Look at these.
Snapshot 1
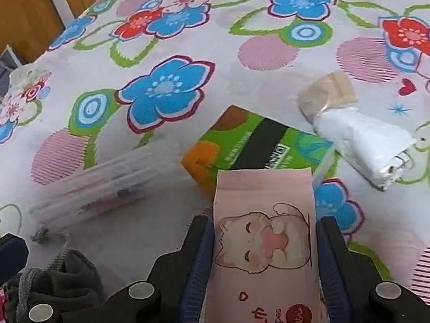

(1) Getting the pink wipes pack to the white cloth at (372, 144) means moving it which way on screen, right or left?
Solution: Right
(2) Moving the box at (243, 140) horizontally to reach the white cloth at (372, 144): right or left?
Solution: Right
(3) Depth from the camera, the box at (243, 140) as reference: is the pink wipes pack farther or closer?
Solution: Closer
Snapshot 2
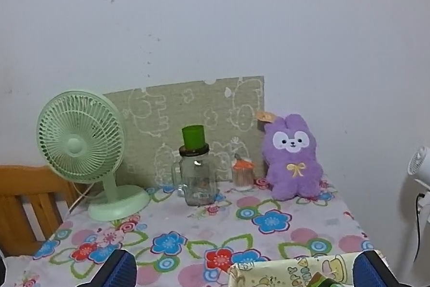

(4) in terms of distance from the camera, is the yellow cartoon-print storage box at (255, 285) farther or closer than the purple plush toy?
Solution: Closer
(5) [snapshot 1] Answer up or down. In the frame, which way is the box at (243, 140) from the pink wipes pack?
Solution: Up
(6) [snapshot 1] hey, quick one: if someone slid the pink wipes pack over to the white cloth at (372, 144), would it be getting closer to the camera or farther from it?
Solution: Farther
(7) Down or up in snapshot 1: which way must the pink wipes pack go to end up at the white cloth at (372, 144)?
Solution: Up
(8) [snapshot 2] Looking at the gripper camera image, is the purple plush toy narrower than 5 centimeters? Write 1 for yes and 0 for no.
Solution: 0
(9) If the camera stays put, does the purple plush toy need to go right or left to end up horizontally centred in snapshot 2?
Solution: Left
